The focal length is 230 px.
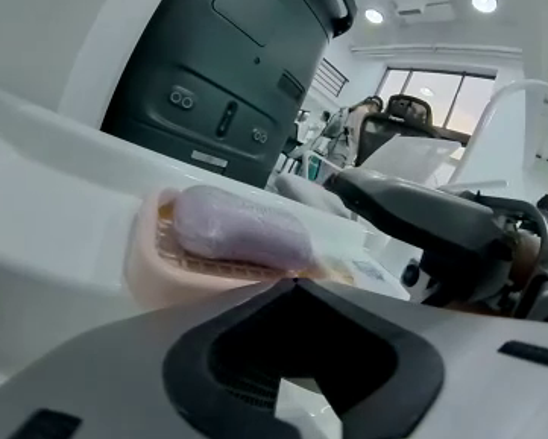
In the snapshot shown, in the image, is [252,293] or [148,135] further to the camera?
[148,135]

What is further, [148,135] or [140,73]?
[148,135]

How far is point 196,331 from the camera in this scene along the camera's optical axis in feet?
0.245

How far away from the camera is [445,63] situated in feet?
13.672

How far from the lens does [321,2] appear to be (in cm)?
43.0

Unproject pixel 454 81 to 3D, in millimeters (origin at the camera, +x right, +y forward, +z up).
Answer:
(4978, 4347, 3528)

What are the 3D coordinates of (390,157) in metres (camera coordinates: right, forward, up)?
(0.576, 1.005, 0.288)

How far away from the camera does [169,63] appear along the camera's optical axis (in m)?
0.347

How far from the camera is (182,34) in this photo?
0.326 meters

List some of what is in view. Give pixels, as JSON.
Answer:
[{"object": "soap dish", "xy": [158, 266]}]

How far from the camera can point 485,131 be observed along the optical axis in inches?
8.51

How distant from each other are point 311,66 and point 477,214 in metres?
0.651

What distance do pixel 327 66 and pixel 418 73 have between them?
2891mm

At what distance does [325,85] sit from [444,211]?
23.795 feet

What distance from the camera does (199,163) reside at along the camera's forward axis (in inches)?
20.00

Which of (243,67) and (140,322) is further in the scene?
(243,67)

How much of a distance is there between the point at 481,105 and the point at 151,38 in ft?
22.651

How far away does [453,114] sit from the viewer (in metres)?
4.503
